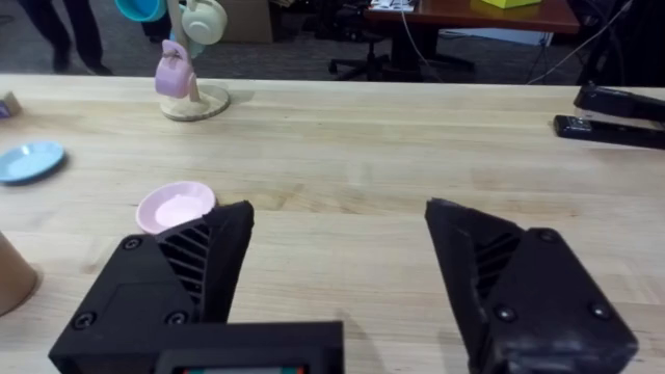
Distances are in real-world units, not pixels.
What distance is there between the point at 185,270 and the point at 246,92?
547 millimetres

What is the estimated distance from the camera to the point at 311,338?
78 millimetres

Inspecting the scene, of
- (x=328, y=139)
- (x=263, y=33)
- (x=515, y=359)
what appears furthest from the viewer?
(x=263, y=33)

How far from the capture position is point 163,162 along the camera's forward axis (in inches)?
18.53

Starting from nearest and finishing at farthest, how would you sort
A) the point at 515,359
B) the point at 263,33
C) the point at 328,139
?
1. the point at 515,359
2. the point at 328,139
3. the point at 263,33

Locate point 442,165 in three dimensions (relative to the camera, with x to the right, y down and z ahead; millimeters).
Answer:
(129, -20, 468)

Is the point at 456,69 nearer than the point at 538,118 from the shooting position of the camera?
No

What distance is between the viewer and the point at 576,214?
401mm

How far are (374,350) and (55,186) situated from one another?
1.314ft

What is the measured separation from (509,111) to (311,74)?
203.0 cm

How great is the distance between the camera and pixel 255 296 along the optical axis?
1.069 feet

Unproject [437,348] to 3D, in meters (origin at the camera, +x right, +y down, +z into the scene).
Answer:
(0.077, 0.128, 0.291)

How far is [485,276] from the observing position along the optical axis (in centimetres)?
10.3

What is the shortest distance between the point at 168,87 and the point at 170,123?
60mm

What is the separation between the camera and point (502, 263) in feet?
0.345

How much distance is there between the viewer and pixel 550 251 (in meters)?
0.104

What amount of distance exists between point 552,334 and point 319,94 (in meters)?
0.564

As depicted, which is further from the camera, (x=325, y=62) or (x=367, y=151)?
(x=325, y=62)

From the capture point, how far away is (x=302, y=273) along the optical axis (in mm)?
345

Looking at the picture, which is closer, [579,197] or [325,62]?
[579,197]

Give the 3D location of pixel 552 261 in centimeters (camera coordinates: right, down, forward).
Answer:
(5.7, 2.1, 10.1)

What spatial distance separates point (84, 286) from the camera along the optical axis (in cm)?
33.4

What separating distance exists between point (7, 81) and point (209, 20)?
41.3cm
